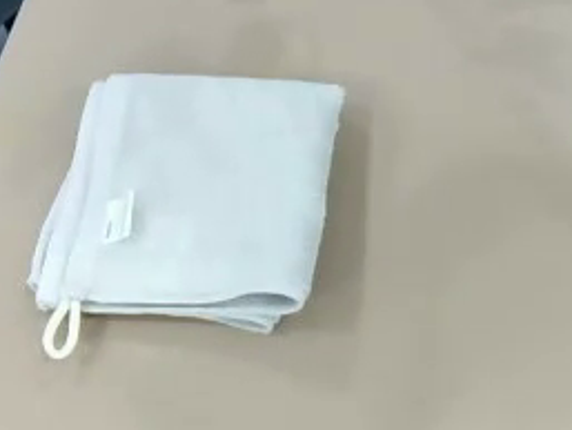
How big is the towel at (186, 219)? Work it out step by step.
Physical span ~ 18.1 cm
Edges: (50, 213), (322, 225)
Span in pixels = sqrt((322 - 50)**2 + (225 - 213)**2) = 272 px
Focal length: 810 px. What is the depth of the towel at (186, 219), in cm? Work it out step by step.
Depth = focal length * physical span / span in pixels = 810 * 18.1 / 272 = 53.9 cm
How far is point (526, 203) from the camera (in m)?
0.50
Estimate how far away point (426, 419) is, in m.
0.44
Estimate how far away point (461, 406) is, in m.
0.44
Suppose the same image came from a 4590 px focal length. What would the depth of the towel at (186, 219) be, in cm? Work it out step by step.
Depth = focal length * physical span / span in pixels = 4590 * 18.1 / 272 = 305.4 cm
